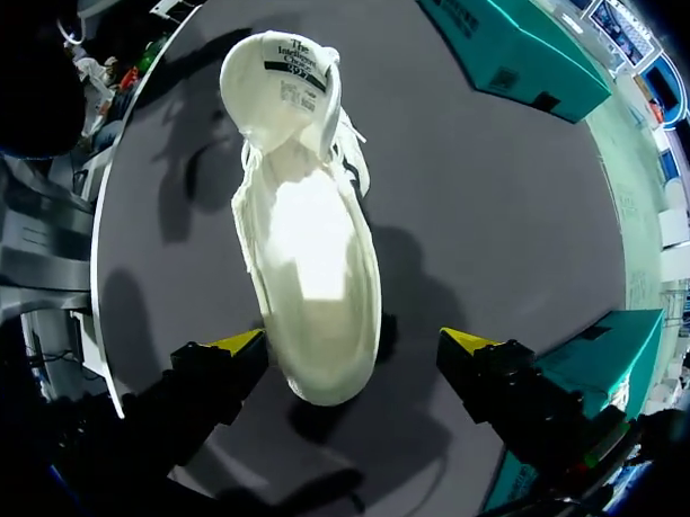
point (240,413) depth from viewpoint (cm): 21
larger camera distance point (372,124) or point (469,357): point (372,124)
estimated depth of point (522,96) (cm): 24
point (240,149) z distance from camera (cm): 24
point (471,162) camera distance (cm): 24
